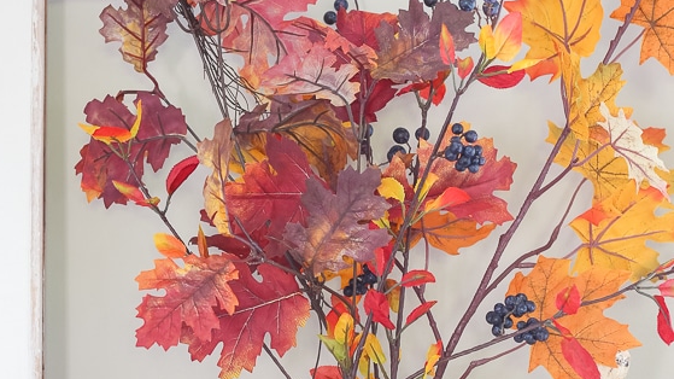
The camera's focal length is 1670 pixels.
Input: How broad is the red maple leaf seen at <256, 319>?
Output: 0.07 m.
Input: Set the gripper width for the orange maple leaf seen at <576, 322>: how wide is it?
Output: 0.08 m.
